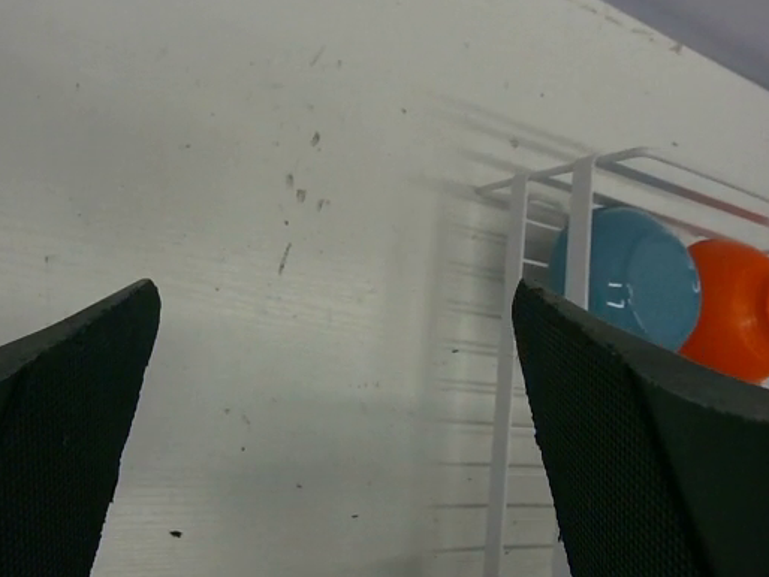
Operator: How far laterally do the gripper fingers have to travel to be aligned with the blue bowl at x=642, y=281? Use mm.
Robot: right: 182 millimeters
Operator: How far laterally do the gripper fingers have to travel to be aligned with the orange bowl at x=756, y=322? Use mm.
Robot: right: 278 millimeters
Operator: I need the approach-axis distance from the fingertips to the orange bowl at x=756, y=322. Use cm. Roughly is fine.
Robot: 13 centimeters
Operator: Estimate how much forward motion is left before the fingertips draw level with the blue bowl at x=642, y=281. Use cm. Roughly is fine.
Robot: 13 centimeters
